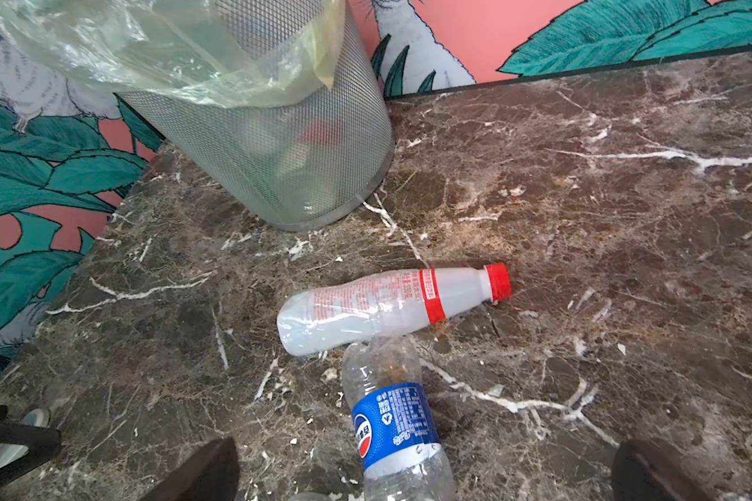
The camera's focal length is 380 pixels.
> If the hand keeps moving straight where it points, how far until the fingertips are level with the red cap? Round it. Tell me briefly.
Around 22 cm forward.
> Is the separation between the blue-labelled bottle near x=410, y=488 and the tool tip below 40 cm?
Yes.
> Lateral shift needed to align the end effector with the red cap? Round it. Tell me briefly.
7 cm to the right.
